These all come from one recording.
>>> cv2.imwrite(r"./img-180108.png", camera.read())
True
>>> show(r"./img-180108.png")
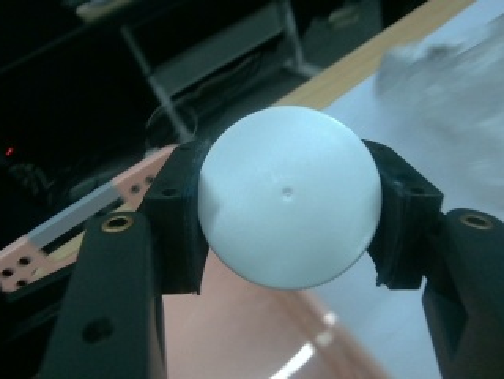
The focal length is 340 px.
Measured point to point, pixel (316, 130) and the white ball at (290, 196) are two centimetres apart.
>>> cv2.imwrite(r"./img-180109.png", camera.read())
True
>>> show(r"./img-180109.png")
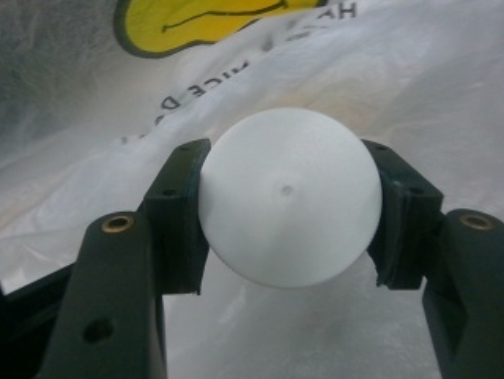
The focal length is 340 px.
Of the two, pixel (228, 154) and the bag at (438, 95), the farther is the bag at (438, 95).
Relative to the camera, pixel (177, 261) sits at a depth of eight centimetres.
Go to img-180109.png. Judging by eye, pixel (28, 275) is twenty-three centimetres from the camera.
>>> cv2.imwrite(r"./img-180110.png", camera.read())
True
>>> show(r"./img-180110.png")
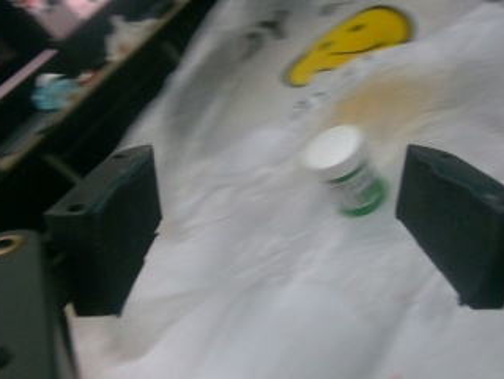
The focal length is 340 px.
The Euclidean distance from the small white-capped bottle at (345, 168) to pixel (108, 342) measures twenty-six centimetres.
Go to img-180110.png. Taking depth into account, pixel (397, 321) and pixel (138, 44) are one hundred twenty-three centimetres apart.
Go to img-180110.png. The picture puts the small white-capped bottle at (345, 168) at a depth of twenty-two centimetres.
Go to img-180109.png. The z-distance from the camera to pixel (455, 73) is twenty centimetres.
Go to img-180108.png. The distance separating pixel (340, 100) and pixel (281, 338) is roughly twenty-nine centimetres.
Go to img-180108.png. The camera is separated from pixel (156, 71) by one hundred fifty-seven centimetres.
